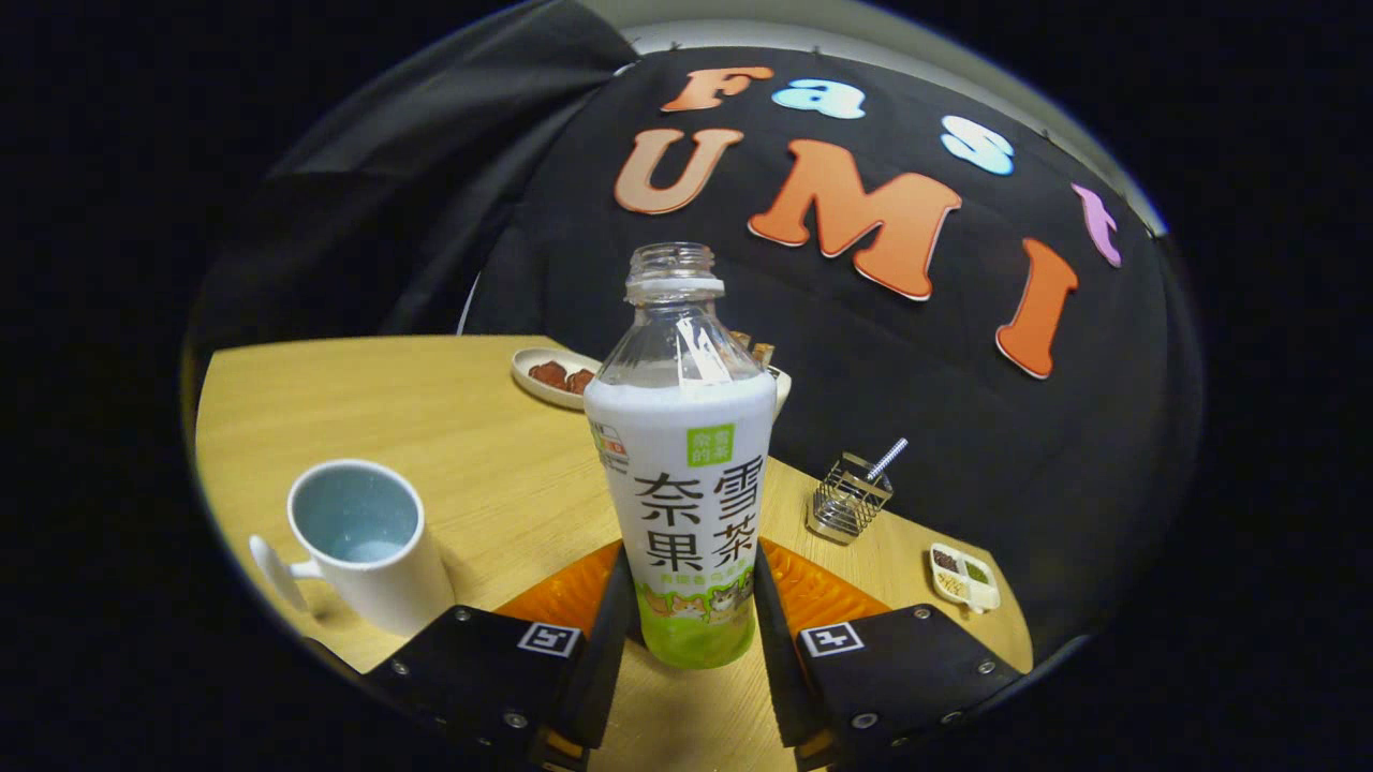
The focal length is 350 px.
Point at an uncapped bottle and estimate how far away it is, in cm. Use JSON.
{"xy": [687, 483], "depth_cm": 8.8}
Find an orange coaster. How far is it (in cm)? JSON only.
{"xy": [817, 592], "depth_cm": 9.5}
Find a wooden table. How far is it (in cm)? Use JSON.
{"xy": [472, 440], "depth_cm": 27.8}
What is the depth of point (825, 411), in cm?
54.7
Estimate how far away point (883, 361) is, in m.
0.497
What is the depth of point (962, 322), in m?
0.430
